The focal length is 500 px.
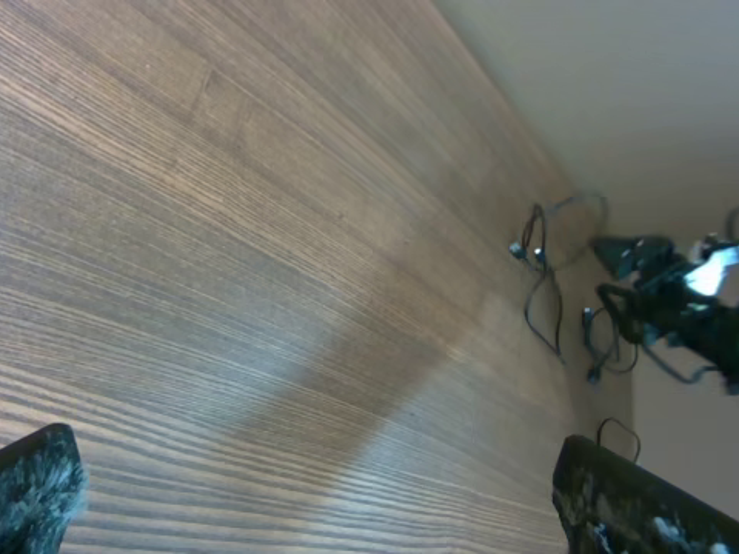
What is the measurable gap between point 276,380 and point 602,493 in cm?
27.6

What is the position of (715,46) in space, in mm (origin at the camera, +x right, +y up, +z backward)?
(396, 265, -608)

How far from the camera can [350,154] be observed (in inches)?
16.95

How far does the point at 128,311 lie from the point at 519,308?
1.635 ft

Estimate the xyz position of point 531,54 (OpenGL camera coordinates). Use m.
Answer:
(0.203, 0.281, -0.648)

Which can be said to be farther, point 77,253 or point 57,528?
point 77,253

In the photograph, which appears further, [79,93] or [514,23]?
[514,23]

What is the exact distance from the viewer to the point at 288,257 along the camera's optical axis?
0.36 m

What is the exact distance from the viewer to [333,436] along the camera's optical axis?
373 mm

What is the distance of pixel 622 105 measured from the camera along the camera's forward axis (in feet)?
2.32

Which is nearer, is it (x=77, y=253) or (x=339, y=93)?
(x=77, y=253)

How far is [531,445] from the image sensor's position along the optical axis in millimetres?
625

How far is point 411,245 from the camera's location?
0.48 metres

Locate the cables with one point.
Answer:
(542, 277)

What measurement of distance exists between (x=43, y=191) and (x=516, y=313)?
535 mm

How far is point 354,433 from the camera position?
0.39 metres

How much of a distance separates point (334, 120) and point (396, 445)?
0.919 feet

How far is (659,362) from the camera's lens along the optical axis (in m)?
0.97
